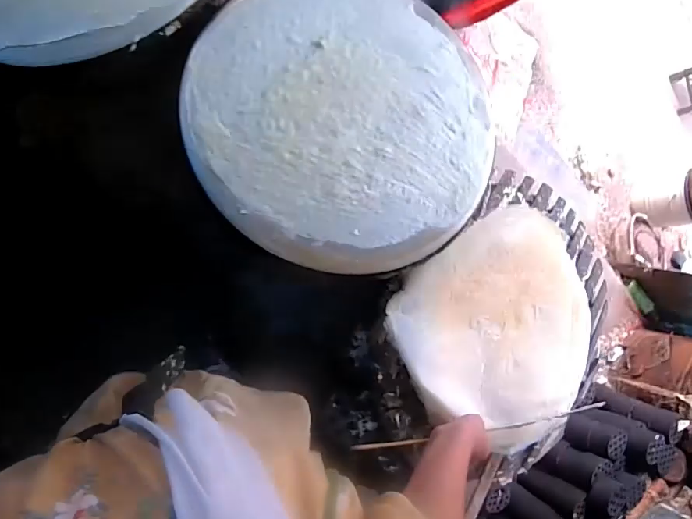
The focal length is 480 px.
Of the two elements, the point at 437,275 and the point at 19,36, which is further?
the point at 437,275

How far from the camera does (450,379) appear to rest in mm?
664

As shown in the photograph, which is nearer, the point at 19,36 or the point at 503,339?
the point at 19,36

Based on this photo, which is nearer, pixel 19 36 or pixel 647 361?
pixel 19 36

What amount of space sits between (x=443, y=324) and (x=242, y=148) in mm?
361

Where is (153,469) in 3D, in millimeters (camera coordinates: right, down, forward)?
(-114, 126, 253)

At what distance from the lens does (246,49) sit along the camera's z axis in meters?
0.482

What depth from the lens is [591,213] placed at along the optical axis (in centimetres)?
182.3

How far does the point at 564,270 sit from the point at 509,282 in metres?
0.128

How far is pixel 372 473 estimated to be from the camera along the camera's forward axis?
0.717 m

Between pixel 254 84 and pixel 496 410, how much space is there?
0.574m

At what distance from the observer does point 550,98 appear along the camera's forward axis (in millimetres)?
1892

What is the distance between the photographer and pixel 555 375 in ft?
2.432

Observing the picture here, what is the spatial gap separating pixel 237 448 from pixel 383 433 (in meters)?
0.437

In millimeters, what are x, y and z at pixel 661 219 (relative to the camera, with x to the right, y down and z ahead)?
(1516, -210, 1936)

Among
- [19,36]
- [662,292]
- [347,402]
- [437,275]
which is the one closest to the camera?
[19,36]

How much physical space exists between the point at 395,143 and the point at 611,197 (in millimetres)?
1951

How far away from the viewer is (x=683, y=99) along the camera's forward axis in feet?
7.149

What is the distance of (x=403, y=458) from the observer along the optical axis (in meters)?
0.691

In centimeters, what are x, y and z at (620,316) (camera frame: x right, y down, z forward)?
(105.9, 20.5, 162.1)

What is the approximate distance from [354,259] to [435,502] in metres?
0.271

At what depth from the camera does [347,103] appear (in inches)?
19.85

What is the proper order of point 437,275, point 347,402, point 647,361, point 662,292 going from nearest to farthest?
1. point 437,275
2. point 347,402
3. point 647,361
4. point 662,292
